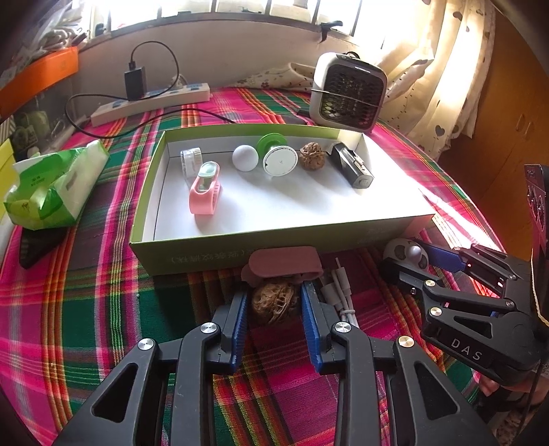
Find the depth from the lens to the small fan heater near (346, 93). About 0.258 m
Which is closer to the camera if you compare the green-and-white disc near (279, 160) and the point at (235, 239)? The point at (235, 239)
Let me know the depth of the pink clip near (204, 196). About 0.144 m
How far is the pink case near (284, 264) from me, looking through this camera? About 0.119 m
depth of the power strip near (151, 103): About 0.293 m
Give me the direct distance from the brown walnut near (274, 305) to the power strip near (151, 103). About 0.412 m
